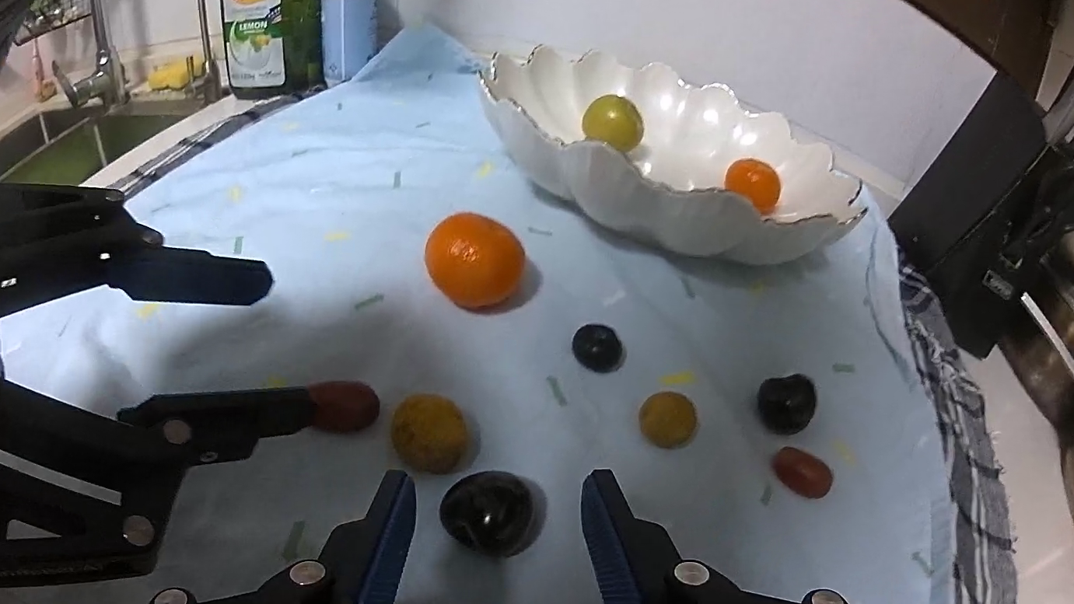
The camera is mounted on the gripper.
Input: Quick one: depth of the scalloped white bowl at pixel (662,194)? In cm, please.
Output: 20.7 cm.
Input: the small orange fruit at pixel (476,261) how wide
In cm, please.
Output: 4.6 cm.
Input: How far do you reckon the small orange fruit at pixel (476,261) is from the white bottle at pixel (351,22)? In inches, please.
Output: 14.7 in.
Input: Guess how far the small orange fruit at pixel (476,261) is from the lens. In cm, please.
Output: 20.1 cm.
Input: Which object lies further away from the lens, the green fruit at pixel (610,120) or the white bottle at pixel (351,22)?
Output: The white bottle.
